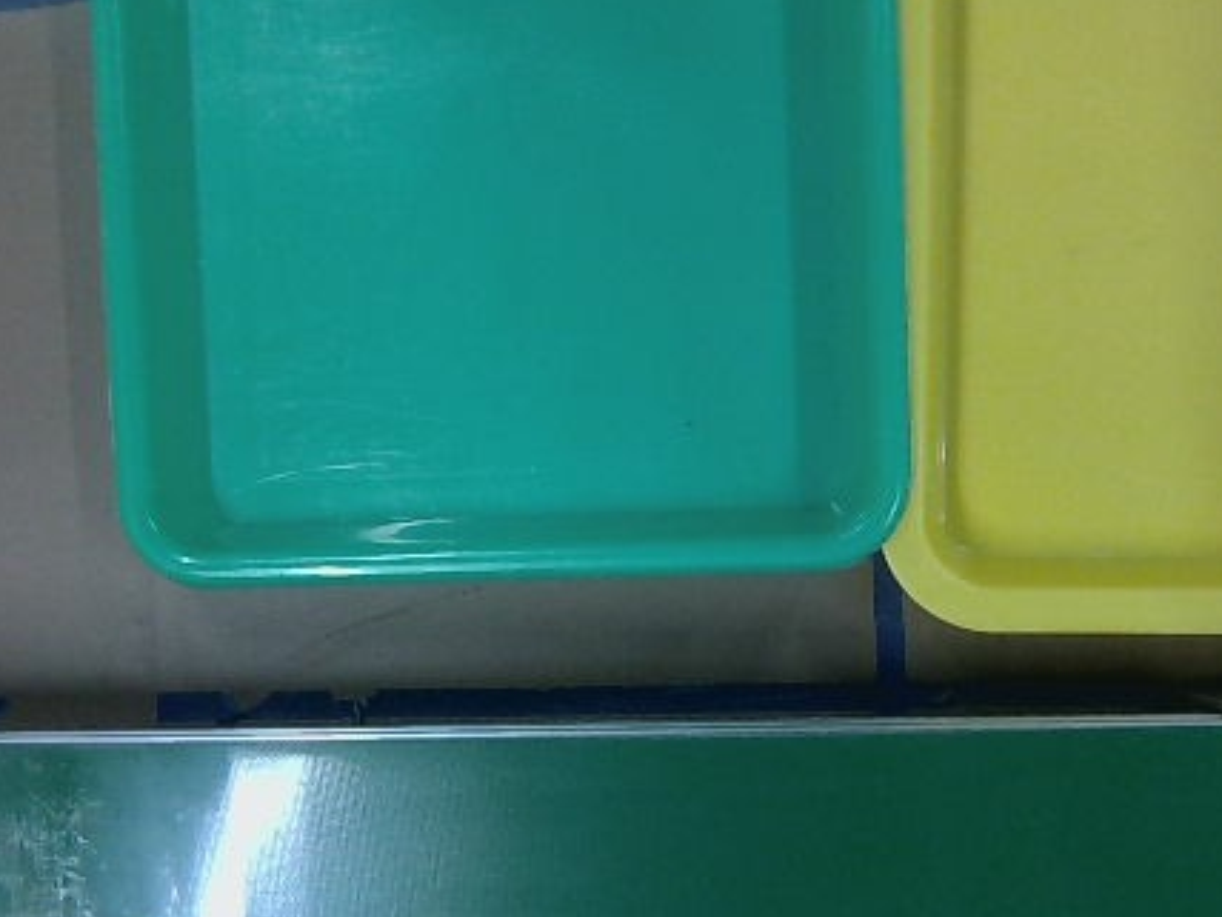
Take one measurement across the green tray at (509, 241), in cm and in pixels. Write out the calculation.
Actual size ≈ 24.7 cm
Edge pixels: (107, 262), (903, 245)
Size in pixels = √((903 - 107)² + (262 - 245)²) = 796 px
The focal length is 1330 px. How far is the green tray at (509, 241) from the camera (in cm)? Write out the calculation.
Depth = focal length × actual size / size in pixels = 1330 × 24.7 / 796 = 41.3 cm
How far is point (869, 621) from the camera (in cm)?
44.4
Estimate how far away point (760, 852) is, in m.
0.38
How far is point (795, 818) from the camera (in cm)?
37.9
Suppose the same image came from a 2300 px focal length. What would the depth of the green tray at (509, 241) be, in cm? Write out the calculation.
Depth = focal length × actual size / size in pixels = 2300 × 24.7 / 796 = 71.4 cm
